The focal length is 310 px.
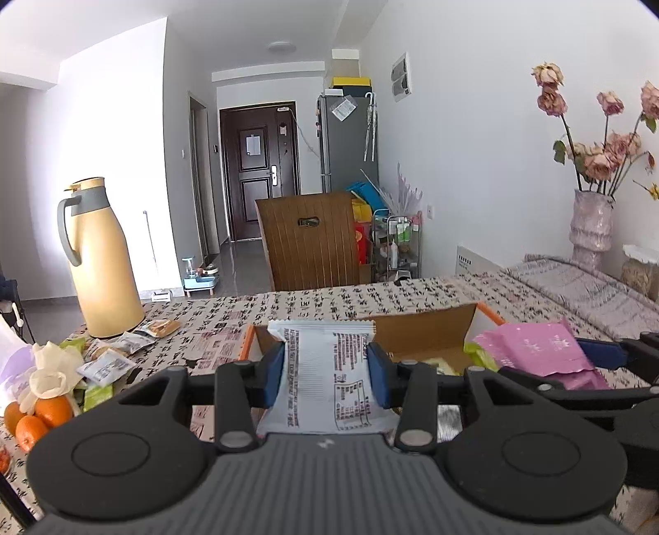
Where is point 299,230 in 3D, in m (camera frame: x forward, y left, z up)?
(1.169, 0.107, 0.168)

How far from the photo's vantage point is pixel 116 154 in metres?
2.113

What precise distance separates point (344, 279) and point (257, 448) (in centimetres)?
121.4

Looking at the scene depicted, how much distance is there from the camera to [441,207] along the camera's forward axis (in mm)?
1726

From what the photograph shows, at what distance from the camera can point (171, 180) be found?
2.434 metres

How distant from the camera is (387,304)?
58.9cm

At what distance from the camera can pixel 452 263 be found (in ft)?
5.462

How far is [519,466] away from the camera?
4.3cm

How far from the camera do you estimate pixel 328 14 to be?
2.233 meters

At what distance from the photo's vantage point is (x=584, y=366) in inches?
5.40

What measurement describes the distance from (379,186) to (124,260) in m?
2.753

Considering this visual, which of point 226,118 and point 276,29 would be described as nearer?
point 276,29

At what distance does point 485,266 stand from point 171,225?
242.9 centimetres

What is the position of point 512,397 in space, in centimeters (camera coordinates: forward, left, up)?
(7.5, -5.5, -3.7)

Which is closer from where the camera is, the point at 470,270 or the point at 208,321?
the point at 208,321

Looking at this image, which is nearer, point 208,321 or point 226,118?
point 208,321

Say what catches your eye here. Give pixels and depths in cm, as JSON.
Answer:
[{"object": "white snack packet", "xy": [325, 383], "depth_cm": 12.7}, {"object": "orange cardboard box", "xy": [428, 333], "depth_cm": 41.4}, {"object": "yellow thermos jug", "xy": [103, 259], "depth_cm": 46.0}]

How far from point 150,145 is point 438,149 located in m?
2.278
